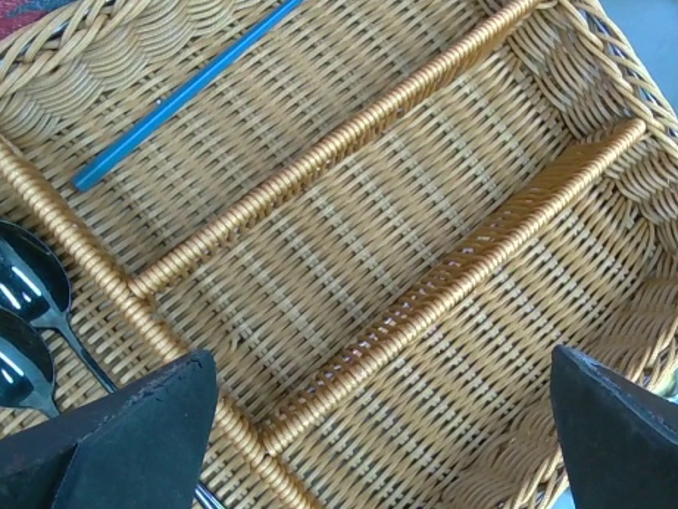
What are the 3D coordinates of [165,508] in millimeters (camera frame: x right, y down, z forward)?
(-35, 51, 115)

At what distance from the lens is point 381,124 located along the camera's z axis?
0.918 feet

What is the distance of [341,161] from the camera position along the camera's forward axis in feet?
0.987

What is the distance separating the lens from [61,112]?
0.269m

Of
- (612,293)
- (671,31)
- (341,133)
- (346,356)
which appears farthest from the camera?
(671,31)

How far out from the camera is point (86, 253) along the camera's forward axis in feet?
0.736

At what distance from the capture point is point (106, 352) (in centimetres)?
27.3

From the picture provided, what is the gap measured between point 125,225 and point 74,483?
0.214m

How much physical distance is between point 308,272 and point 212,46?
0.410ft

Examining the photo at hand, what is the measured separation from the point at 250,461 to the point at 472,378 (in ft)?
0.453

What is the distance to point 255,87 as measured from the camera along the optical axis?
1.002 ft

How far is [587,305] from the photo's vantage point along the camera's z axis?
32.9cm

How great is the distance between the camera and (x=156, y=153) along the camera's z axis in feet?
0.951

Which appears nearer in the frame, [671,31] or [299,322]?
[299,322]

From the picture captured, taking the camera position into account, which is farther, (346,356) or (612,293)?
(612,293)

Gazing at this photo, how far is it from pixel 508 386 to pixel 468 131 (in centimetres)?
14.6

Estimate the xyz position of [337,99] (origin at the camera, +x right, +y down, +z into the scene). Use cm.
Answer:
(0.0, -8.3, 31.4)

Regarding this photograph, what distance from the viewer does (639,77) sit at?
29.4cm

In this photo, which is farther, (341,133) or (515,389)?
(515,389)

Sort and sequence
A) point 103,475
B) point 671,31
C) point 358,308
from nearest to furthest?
point 103,475 < point 358,308 < point 671,31

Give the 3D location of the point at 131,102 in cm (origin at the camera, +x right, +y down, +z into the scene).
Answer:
(-10.0, -7.3, 29.0)

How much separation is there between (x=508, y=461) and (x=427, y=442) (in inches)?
1.69

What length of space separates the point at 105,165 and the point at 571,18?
9.55 inches
